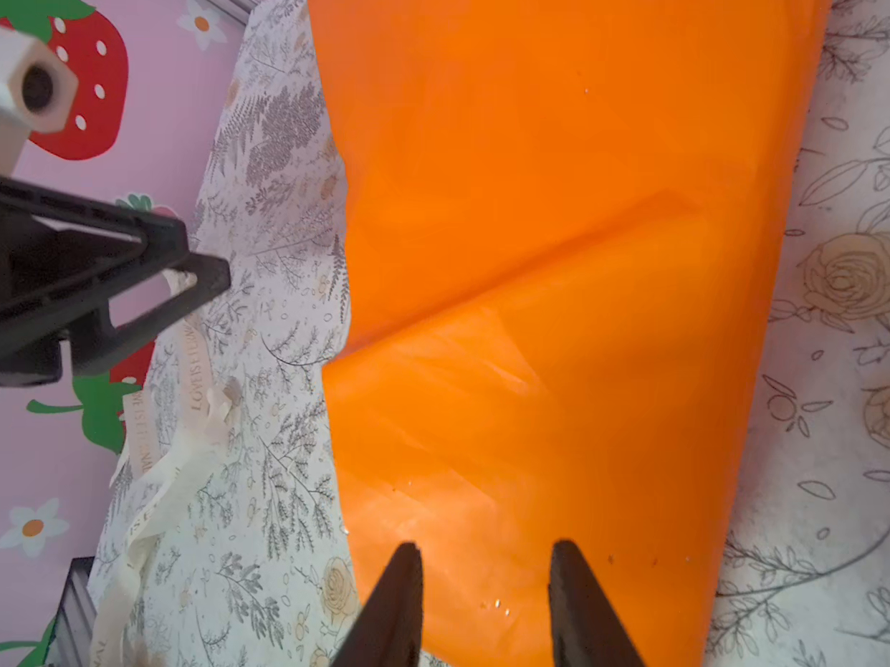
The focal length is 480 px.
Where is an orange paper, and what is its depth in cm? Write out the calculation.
Location: (567, 34)
Edge pixels: (347, 229), (765, 310)
Size in pixels = √((765 − 347)² + (310 − 229)²) = 426 px
Physical size ≈ 16.1 cm
Distance from the camera = focal length × physical size ÷ size in pixels = 480 × 16.1 ÷ 426 = 18.1 cm
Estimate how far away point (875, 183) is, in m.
0.152
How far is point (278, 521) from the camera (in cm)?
32.8
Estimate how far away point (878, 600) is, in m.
0.129
